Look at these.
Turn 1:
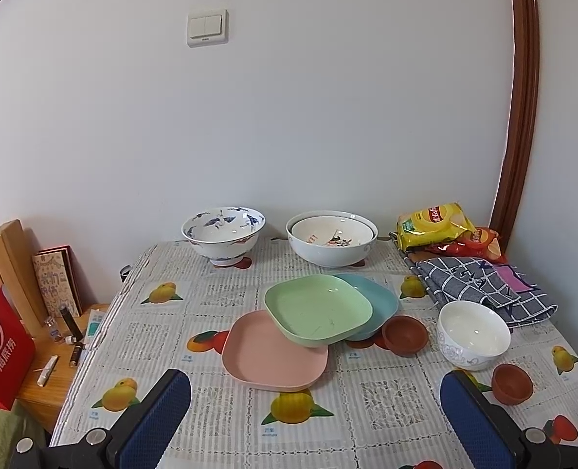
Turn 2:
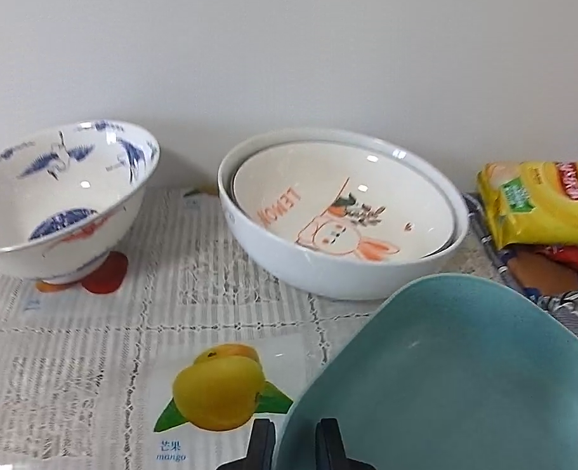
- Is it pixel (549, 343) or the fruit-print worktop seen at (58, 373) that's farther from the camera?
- the fruit-print worktop seen at (58, 373)
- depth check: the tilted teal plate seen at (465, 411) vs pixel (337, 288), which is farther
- pixel (337, 288)
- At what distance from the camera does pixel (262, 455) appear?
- 8.8 centimeters
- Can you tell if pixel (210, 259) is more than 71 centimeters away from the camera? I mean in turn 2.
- no
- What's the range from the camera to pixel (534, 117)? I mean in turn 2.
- 40.2 centimeters
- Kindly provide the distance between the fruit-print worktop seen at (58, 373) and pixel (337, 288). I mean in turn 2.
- 19.7 centimeters
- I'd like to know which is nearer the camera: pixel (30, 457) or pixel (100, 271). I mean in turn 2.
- pixel (30, 457)
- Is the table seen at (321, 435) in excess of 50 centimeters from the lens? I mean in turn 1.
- no
